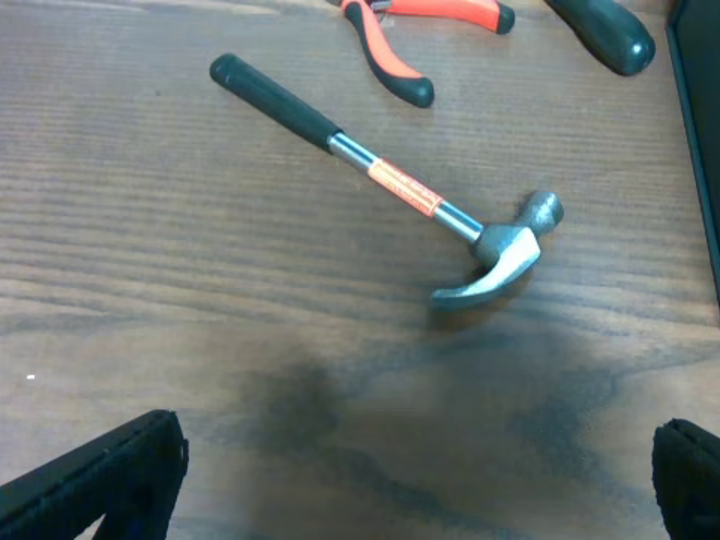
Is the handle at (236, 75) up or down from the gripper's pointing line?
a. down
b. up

b

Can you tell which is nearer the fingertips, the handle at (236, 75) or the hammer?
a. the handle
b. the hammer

b

